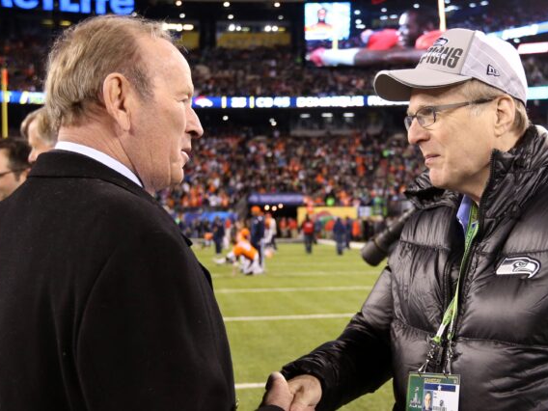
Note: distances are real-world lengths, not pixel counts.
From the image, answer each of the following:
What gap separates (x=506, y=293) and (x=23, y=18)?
51.0m

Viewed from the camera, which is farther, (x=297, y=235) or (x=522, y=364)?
(x=297, y=235)

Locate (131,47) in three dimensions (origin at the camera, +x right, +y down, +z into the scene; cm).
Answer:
(-34, -38, 166)

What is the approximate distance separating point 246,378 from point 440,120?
524 cm

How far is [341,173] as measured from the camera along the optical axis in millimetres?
44908

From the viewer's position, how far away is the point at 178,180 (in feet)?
6.17

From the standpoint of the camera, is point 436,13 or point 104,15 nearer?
point 104,15

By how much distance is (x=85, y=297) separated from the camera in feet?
4.47

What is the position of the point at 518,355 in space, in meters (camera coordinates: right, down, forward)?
(0.72, 0.44, 2.03)

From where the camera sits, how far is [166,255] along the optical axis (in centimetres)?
139

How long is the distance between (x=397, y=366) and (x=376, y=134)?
47363 mm

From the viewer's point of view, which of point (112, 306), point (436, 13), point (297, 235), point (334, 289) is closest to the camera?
point (112, 306)

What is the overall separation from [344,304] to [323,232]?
2563 cm

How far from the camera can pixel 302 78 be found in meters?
50.5

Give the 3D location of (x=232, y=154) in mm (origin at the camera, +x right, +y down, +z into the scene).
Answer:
(-2783, -3439, 46646)

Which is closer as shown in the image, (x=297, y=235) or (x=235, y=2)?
(x=297, y=235)

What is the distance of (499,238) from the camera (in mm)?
2159

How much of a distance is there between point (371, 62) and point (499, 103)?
47.1 meters

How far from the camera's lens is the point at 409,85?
2372mm

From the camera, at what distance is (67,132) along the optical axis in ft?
5.46

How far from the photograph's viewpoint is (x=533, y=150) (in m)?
2.21

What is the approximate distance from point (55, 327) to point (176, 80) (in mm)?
685

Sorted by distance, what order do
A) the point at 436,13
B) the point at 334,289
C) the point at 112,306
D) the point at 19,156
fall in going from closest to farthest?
1. the point at 112,306
2. the point at 19,156
3. the point at 334,289
4. the point at 436,13
